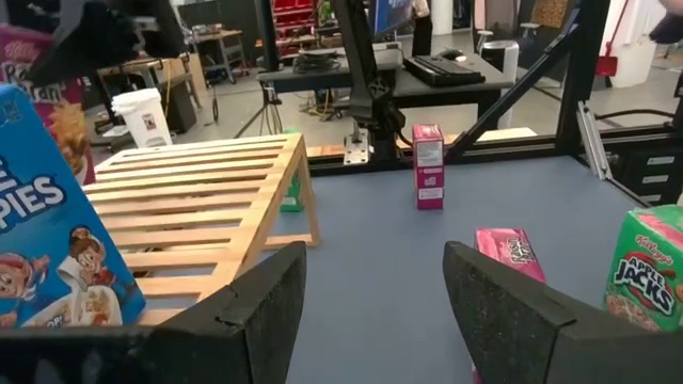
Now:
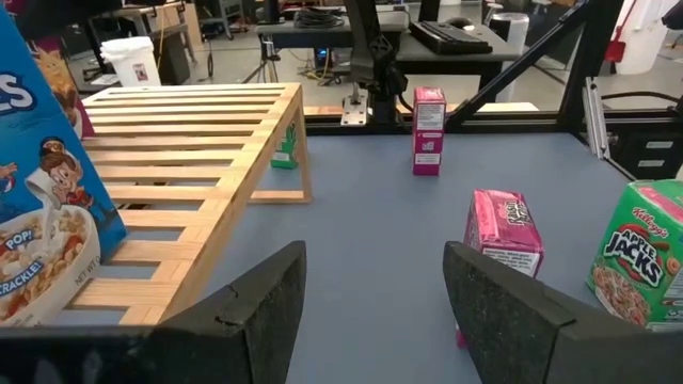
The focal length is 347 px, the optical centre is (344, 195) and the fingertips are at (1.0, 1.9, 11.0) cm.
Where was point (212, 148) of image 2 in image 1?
[222, 208]
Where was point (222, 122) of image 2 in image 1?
[230, 179]
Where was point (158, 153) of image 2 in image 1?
[171, 216]
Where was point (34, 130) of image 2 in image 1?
[64, 221]
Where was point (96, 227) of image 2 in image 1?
[118, 303]
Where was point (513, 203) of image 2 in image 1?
[515, 240]
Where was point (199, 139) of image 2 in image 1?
[208, 198]
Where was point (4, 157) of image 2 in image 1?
[39, 250]
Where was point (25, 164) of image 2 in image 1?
[56, 254]
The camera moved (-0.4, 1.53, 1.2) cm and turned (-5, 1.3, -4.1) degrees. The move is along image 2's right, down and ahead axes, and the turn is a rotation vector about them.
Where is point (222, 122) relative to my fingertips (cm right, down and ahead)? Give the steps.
Same point in image 1: (230, 179)
Lens distortion: small
Without the rotation = (230, 179) rotated by (5, -1.3, 4.1) degrees = (223, 140)
Disparity in y = 140 - 122 = 18 px
Pixels from centre = 140 - 195 = -55 px
Depth = (focal length · move down - pixels from centre · move ahead) / disparity = (347 · 1.53 - (-55) · 1.2) / 18 = (530.91 - (-66)) / 18 = 596.91 / 18 = 33.2 cm
Right of the camera = (x - centre x) · depth / focal length = (222 - 344) · 33.2 / 347 = -11.7 cm
Down from the camera = (y - centre y) · depth / focal length = (122 - 195) · 33.2 / 347 = -7.0 cm
From the fingertips = (right, down, depth) - fingertips = (-11.7, -7.0, 33.2) - (1.0, 1.9, 11.0) = (-12.7, -8.9, 22.2) cm
Between the fingers? no
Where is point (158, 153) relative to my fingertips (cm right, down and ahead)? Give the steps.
Same point in image 1: (171, 216)
Lens distortion: small
Without the rotation = (171, 216) rotated by (5, -1.3, 4.1) degrees = (161, 173)
Disparity in y = 173 - 153 = 20 px
Pixels from centre = 173 - 195 = -22 px
Depth = (focal length · move down - pixels from centre · move ahead) / disparity = (347 · 1.53 - (-22) · 1.2) / 20 = (530.91 - (-26.4)) / 20 = 557.31 / 20 = 27.9 cm
Right of the camera ≈ -15.1 cm
Down from the camera ≈ -3.5 cm
From the fingertips = (right, down, depth) - fingertips = (-15.1, -3.5, 27.9) - (1.0, 1.9, 11.0) = (-16.1, -5.4, 16.9) cm
Between the fingers? no
